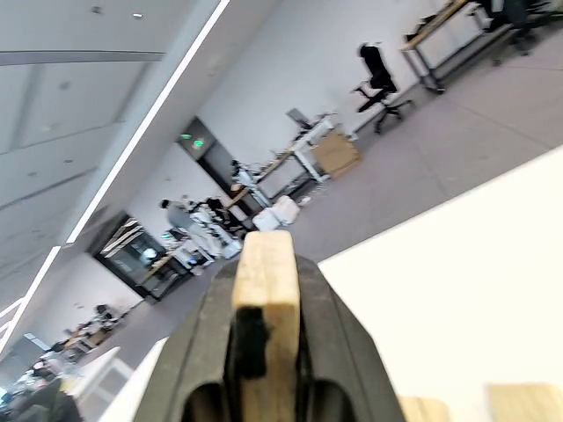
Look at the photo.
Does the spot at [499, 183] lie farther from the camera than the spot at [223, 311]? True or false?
True.
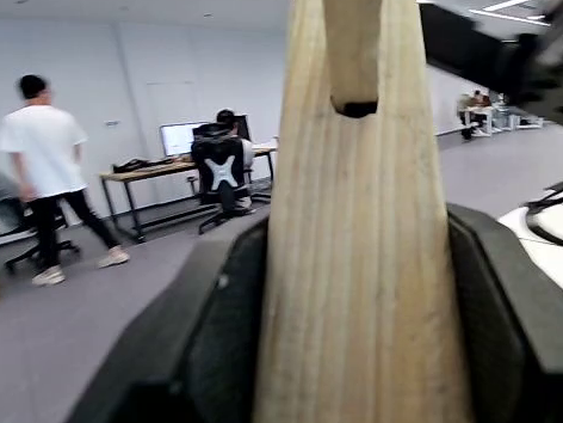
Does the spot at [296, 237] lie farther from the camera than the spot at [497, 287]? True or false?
True.
